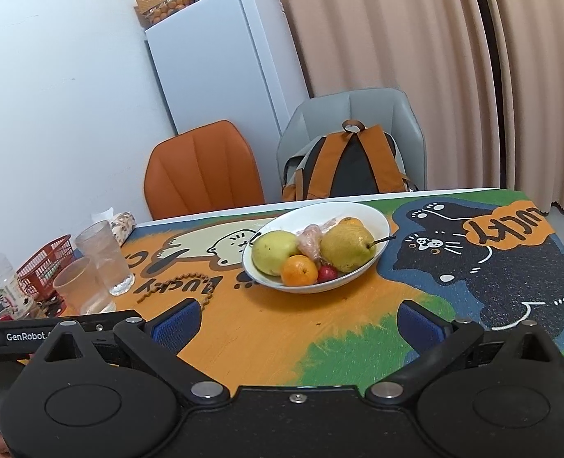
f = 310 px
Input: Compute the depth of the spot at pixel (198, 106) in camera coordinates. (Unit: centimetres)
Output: roughly 121.0 centimetres
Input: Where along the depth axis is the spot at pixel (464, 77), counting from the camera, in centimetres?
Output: roughly 116.6 centimetres
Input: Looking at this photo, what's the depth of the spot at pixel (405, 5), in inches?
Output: roughly 42.7 inches
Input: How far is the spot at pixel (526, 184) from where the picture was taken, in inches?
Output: roughly 50.8 inches
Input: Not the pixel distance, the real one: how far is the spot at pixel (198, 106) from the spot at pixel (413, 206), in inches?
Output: roughly 41.4 inches
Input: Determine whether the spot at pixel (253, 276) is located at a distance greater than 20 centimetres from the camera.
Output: yes
